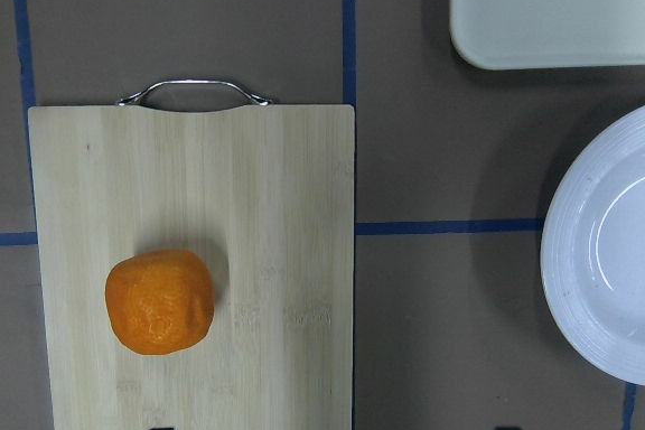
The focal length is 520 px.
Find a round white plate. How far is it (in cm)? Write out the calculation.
Pixel: (594, 233)
Endpoints: (592, 141), (592, 363)
Apparent span = 363 - 141 = 222 px
Physical span ≈ 16.8 cm
Depth = focal length · physical span / apparent span = 520 · 16.8 / 222 = 39.4 cm
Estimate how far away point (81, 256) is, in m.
0.406
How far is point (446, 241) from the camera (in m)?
0.418
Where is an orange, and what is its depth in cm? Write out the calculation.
Pixel: (158, 291)
Endpoints: (108, 315), (212, 289)
Apparent span = √((212 - 108)² + (315 - 289)²) = 107 px
Physical span ≈ 7.2 cm
Depth = focal length · physical span / apparent span = 520 · 7.2 / 107 = 35.0 cm
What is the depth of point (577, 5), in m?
0.385
